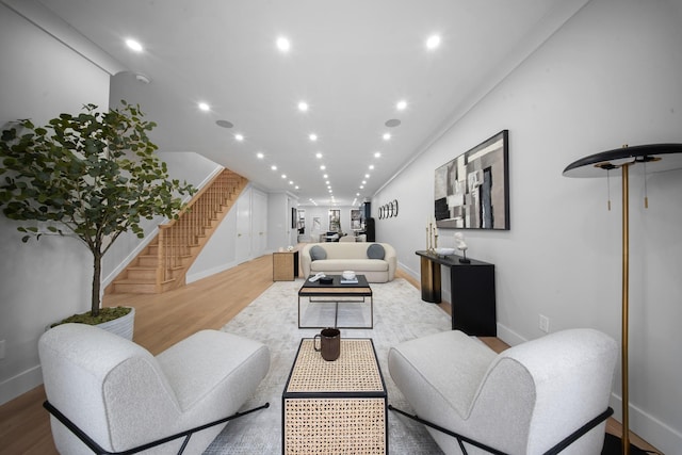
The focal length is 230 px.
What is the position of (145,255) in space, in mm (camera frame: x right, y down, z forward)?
(-3977, 564, 4625)

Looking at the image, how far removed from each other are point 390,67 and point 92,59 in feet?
9.02

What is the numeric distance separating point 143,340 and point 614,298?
4.06 metres

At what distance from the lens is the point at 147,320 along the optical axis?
291 cm

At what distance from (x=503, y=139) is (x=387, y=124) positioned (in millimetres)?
1658

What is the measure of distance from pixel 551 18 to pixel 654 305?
6.91ft

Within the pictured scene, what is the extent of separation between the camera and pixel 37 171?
152cm

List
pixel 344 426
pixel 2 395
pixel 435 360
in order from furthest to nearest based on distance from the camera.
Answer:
pixel 2 395 → pixel 435 360 → pixel 344 426

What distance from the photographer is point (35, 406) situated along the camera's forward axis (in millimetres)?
1554

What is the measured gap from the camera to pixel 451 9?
5.41ft

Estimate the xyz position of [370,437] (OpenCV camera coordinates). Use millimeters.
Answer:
(133, 949, 1028)

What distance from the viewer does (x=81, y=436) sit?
85 cm

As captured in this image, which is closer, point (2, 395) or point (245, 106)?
point (2, 395)

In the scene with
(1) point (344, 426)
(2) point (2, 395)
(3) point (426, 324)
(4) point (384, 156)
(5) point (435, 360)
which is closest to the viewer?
(1) point (344, 426)

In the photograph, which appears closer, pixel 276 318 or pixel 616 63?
pixel 616 63

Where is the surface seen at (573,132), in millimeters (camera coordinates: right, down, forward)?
(1772, -722, 1730)

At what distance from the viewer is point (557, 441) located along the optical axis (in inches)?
33.6

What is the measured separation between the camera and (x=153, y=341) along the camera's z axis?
2.39 metres

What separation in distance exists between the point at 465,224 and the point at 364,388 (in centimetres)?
261

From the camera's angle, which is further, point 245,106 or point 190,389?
point 245,106

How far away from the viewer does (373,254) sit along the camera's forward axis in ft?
16.6

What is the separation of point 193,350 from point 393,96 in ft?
10.3

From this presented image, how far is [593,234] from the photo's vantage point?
5.31 ft
